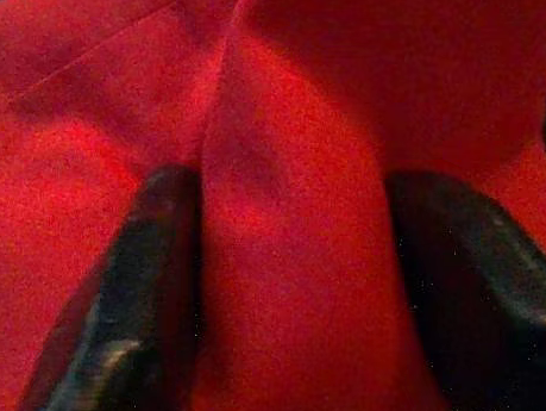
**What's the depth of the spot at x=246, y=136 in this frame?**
Roughly 80 millimeters.

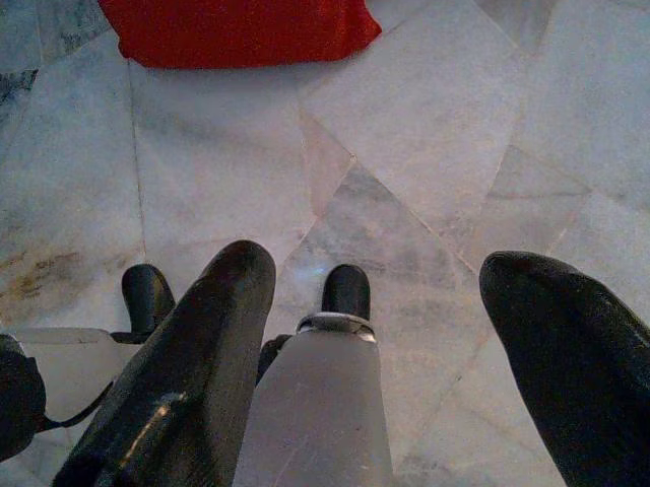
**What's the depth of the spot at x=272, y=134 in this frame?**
Roughly 638 millimeters.

